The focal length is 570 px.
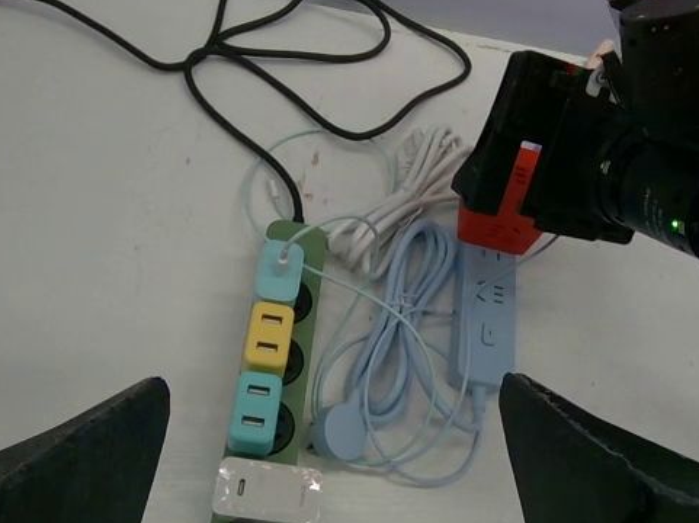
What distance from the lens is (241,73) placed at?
0.532 metres

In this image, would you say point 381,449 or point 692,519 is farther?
point 381,449

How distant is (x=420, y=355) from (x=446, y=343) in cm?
2.6

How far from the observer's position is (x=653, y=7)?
23.3 centimetres

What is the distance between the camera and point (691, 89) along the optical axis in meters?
0.229

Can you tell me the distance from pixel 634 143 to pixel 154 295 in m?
0.326

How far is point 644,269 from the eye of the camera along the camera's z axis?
1.680ft

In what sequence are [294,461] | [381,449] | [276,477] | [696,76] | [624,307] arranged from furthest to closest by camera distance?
[624,307] > [381,449] > [294,461] > [276,477] > [696,76]

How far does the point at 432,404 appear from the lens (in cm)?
37.5

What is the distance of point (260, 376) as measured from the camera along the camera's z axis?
32.3 cm

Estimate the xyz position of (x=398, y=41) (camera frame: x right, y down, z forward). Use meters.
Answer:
(0.051, -0.227, 0.594)

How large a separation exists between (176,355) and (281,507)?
0.511 ft

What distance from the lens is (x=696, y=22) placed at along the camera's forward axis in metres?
0.217

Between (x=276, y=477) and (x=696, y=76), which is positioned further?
(x=276, y=477)

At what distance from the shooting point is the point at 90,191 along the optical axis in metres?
0.446

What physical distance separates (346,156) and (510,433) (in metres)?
0.401

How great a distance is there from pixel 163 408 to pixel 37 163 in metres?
0.378

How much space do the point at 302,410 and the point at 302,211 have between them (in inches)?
6.43

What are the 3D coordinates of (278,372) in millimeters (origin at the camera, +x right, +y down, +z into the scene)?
(-42, 66, 334)

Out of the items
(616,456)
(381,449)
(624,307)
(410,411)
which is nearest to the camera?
(616,456)

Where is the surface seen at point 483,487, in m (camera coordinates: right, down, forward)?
(0.095, 0.161, 0.391)

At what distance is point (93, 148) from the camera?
0.465m

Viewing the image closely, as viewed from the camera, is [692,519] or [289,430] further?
[289,430]
